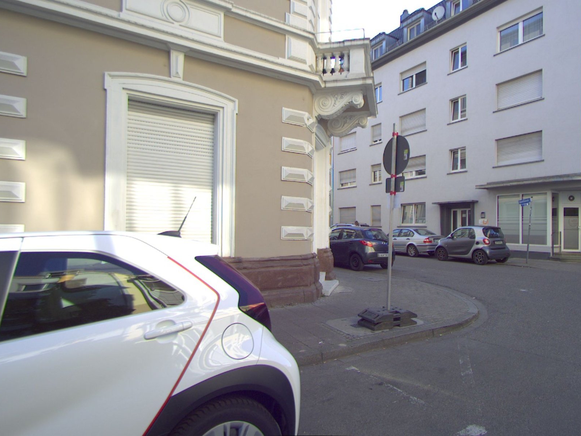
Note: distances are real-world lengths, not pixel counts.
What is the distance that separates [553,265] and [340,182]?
17.9m

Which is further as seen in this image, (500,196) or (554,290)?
(500,196)

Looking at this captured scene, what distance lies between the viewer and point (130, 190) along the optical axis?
583 centimetres

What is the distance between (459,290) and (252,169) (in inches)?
222

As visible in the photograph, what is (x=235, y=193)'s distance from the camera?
6.36 metres

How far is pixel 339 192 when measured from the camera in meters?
28.3

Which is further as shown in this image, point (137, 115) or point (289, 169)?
point (289, 169)

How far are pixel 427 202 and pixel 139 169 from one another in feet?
60.2

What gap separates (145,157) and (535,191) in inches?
659

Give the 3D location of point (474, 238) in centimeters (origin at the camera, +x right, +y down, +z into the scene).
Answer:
(756, 83, 1427)

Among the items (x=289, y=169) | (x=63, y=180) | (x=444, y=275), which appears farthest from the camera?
(x=444, y=275)

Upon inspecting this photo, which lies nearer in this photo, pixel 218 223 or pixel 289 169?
pixel 218 223

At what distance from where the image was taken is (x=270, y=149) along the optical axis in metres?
6.68

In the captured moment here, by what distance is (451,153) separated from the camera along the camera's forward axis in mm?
20817

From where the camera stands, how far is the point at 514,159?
16.7 meters

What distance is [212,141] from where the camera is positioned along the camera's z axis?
6382mm

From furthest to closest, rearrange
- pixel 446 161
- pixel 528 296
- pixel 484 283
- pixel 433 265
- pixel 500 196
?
pixel 446 161
pixel 500 196
pixel 433 265
pixel 484 283
pixel 528 296

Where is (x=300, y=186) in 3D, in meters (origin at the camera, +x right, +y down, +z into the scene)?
(0.21, -0.59, 7.00)

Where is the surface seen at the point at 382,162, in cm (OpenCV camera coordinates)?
(147, -84, 562)

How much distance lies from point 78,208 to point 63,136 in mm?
966

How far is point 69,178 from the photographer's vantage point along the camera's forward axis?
205 inches

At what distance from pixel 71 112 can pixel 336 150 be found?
81.7ft

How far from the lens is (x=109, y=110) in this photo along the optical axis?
543 cm
